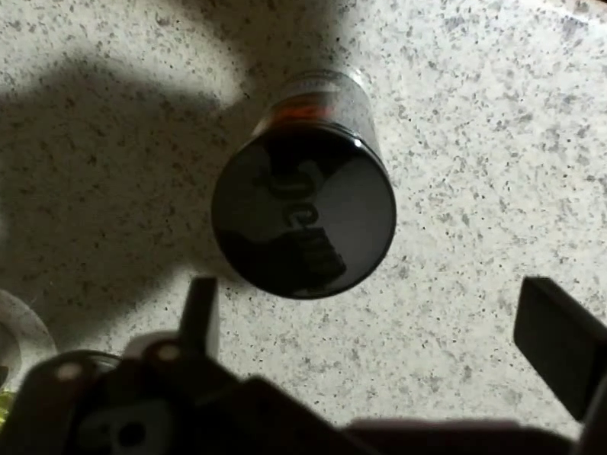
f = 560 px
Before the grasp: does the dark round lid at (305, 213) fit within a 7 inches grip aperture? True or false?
True
